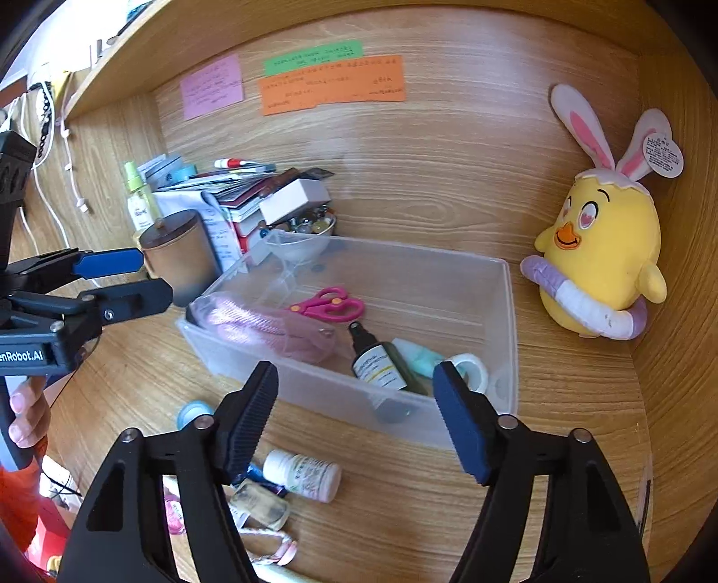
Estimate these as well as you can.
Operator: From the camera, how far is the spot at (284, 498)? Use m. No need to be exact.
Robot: 0.16 m
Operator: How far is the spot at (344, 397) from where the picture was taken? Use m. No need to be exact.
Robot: 0.17 m
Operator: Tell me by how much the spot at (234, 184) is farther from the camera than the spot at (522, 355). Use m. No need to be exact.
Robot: 0.07 m
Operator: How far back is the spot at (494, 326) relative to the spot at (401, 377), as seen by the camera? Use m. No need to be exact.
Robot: 0.05 m
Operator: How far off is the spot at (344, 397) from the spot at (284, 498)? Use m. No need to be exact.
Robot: 0.09 m
